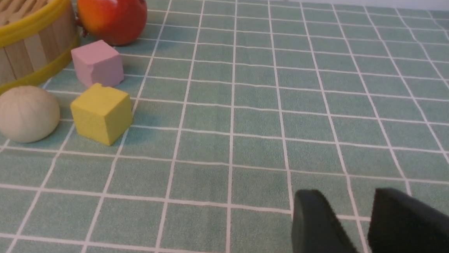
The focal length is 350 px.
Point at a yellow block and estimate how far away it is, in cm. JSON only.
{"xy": [102, 113], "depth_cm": 28.6}
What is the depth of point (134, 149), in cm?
30.6
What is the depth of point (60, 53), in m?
0.379
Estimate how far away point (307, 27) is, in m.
0.484
